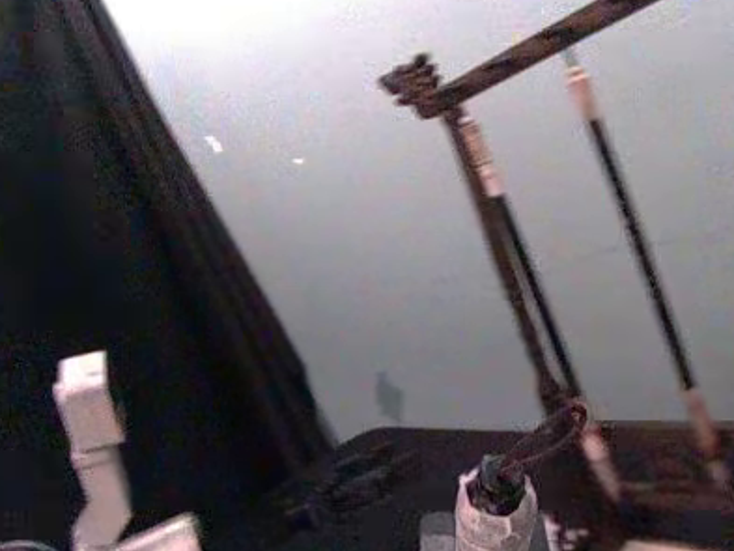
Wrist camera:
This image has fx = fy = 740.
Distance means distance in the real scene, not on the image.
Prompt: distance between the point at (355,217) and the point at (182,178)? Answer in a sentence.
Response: They're about 0.369 m apart.

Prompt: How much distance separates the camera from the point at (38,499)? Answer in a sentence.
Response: That's 0.977 m.

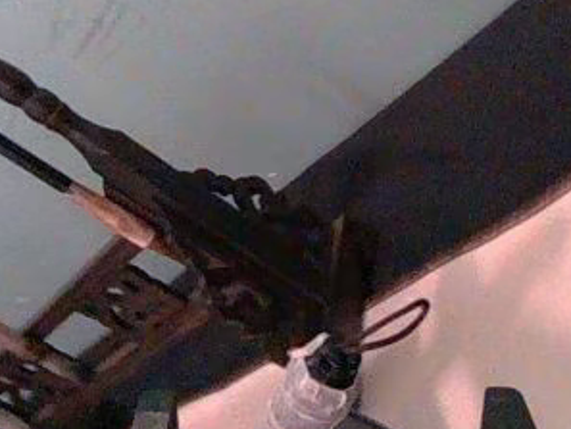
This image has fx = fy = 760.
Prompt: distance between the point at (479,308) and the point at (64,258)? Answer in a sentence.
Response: They're about 0.434 m apart.

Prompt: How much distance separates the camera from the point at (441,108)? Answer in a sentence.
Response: That's 0.389 m.

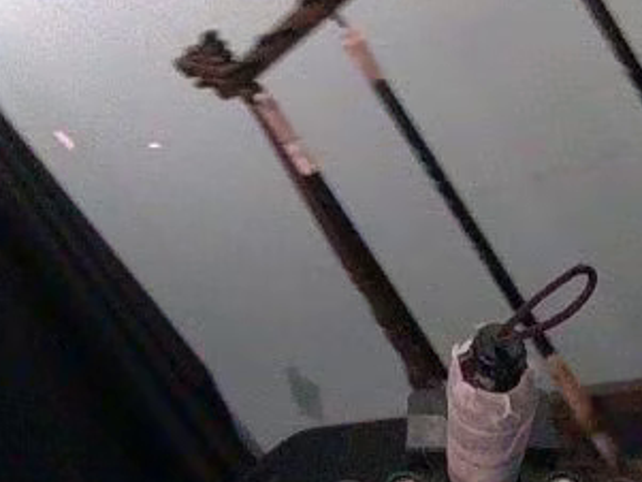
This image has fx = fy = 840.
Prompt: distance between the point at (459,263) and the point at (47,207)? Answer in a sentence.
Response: They're about 0.652 m apart.

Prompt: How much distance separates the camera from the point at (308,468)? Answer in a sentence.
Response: That's 0.928 m.

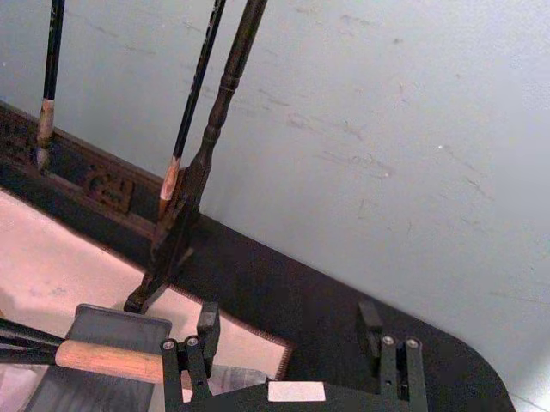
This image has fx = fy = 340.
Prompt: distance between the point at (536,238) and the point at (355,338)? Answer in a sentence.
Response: They're about 0.233 m apart.

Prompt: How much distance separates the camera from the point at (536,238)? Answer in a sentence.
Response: That's 0.376 m.

